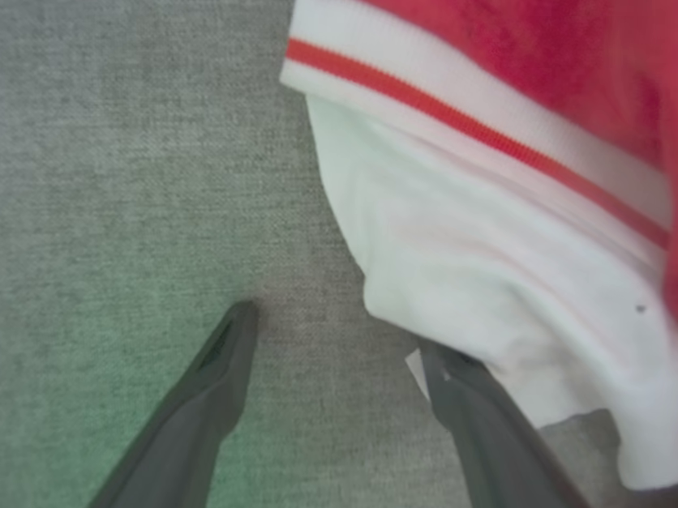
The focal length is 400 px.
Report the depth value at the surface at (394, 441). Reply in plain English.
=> Its depth is about 3.7 inches.
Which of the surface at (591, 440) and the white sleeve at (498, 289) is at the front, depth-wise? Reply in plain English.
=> Pretty sure it's the white sleeve at (498, 289).
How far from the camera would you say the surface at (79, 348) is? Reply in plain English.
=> Close to 3.4 inches.
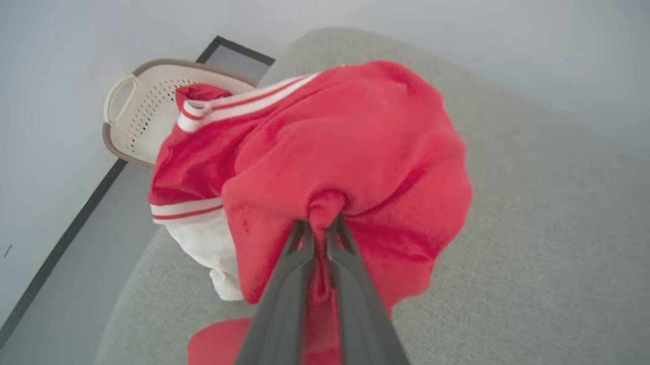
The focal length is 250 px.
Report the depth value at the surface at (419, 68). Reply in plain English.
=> Its depth is about 10.7 inches.
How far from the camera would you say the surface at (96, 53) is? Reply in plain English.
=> Close to 16.6 inches.
